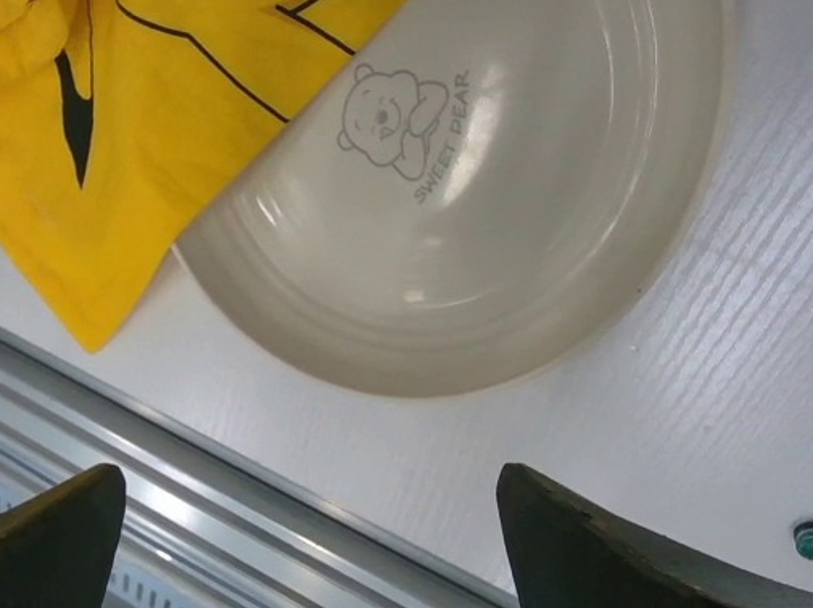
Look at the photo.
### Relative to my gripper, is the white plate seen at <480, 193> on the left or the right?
Hmm, right.

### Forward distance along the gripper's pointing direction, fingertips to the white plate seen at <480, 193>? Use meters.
0.117 m ahead.

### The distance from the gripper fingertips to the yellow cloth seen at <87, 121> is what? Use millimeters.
I'd put it at 214 mm.

